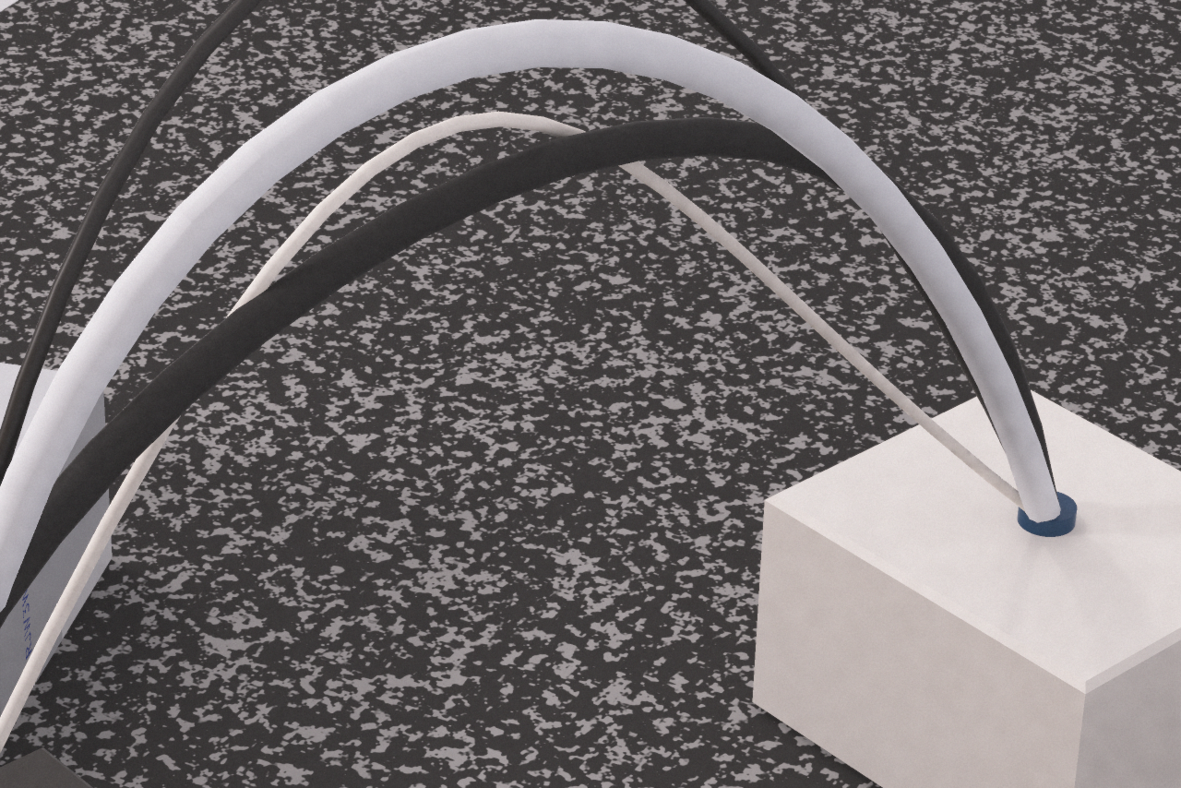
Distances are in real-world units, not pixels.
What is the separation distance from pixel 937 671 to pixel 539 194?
375 mm

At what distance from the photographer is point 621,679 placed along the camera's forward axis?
3.469ft

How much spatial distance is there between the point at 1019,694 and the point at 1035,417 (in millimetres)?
75

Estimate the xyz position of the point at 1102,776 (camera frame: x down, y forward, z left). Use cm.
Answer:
(10.0, 96.0, -13.4)

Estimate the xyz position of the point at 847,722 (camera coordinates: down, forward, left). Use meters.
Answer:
(0.091, 1.016, -0.071)

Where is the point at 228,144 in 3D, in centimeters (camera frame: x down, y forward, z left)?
(-9.0, 133.3, 13.1)

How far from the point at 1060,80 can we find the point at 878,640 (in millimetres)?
453

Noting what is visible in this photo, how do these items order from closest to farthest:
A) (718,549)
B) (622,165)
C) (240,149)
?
(240,149) → (622,165) → (718,549)

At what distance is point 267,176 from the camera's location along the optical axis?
0.679m

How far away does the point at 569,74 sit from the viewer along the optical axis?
1388 mm

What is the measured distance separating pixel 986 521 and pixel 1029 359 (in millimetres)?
225

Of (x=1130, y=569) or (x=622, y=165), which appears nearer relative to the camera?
(x=622, y=165)

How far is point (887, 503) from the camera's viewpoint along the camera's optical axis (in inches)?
39.65

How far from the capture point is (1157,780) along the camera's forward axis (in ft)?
3.219

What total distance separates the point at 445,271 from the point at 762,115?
1.580ft

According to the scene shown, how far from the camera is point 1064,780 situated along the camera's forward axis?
95.5 centimetres

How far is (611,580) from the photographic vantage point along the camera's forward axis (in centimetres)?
110.0

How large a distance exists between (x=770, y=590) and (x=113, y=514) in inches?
12.66

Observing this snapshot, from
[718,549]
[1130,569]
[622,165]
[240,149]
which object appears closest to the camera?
[240,149]

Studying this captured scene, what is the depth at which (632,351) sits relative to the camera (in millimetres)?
1215

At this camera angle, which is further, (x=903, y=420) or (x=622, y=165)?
(x=903, y=420)

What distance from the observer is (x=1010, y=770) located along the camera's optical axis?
97.0 cm

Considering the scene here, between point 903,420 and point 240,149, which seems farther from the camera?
point 903,420
